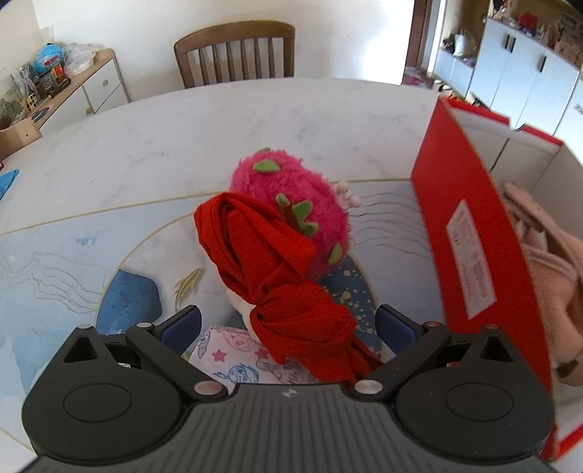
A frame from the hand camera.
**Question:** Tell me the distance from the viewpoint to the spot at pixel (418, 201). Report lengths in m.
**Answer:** 0.261 m

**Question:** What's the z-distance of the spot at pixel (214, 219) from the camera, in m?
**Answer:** 0.121 m

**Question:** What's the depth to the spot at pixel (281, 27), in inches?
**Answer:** 29.6 in

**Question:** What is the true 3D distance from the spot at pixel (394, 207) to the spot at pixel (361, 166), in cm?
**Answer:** 6.6 cm

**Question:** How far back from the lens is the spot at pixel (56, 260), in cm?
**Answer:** 23.1 cm

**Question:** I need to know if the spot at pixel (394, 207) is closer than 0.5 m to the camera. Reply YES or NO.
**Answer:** YES

